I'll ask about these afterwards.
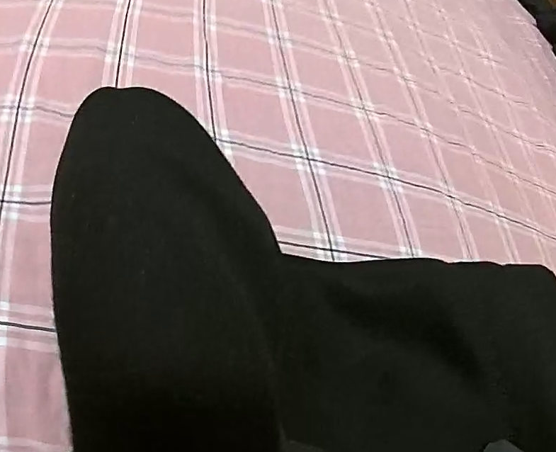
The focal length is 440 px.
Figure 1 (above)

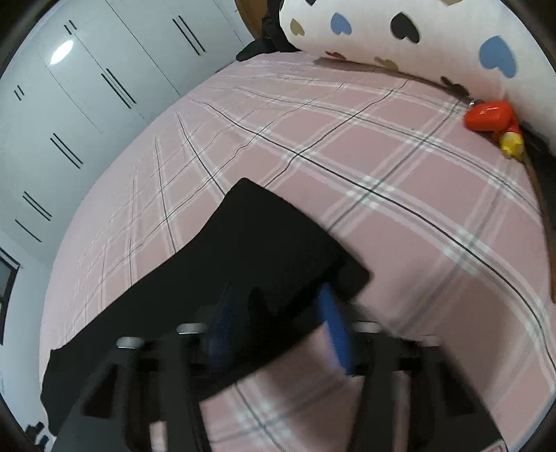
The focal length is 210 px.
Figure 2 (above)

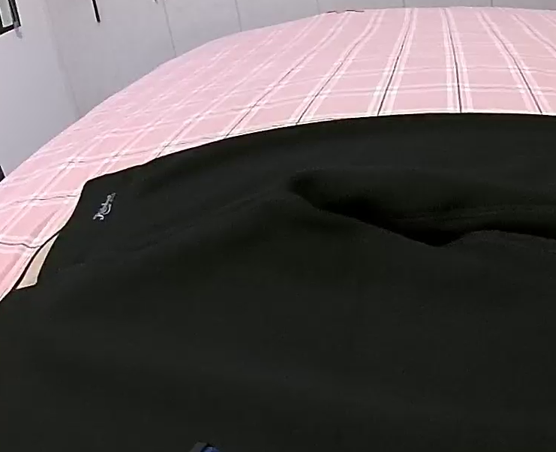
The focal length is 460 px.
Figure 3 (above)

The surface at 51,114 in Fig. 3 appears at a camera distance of 237.4 cm.
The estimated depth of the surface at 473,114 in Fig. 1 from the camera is 52.7 cm.
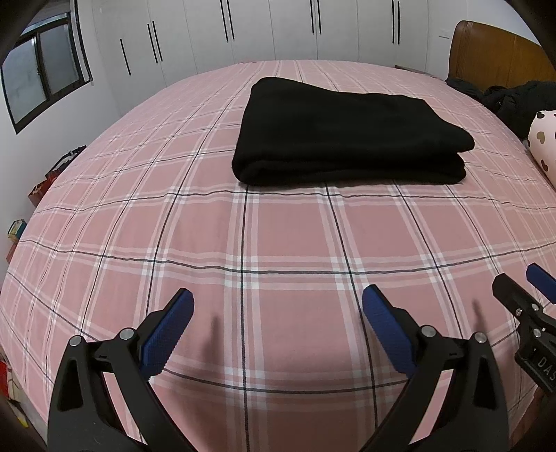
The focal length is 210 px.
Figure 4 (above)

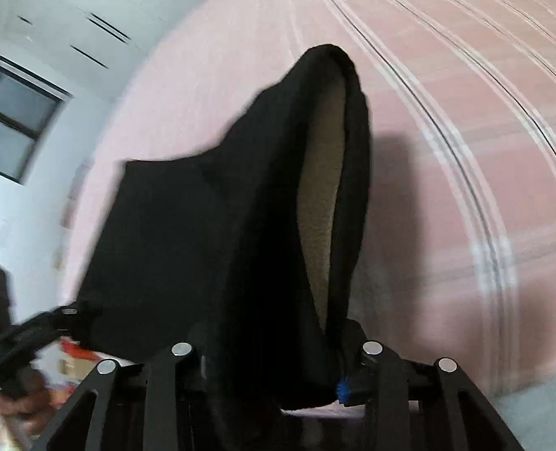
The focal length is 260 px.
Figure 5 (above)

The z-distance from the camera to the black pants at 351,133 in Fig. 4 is 20.8 cm.
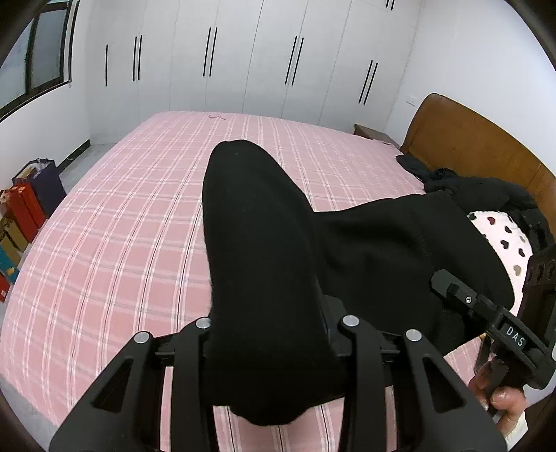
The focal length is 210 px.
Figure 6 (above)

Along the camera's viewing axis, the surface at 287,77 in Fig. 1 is 40.0 cm out.
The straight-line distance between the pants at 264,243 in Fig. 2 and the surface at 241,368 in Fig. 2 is 8.6 cm.
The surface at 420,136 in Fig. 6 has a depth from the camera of 120.1 cm.
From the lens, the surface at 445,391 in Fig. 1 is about 26.1 cm away.
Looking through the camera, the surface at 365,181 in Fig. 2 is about 15.3 cm away.
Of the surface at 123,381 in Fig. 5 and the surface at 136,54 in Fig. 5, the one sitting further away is the surface at 136,54 in Fig. 5.
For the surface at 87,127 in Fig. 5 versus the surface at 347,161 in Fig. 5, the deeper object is the surface at 87,127 in Fig. 5.
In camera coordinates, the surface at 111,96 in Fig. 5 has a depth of 210.1 cm.
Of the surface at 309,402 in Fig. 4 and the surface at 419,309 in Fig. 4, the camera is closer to the surface at 309,402 in Fig. 4.
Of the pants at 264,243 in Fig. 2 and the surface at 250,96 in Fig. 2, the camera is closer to the pants at 264,243 in Fig. 2.
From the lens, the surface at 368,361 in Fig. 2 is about 6.3 cm away.
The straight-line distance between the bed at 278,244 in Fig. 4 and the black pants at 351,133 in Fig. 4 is 14.6 cm.
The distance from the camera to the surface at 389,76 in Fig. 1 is 47.5 cm.
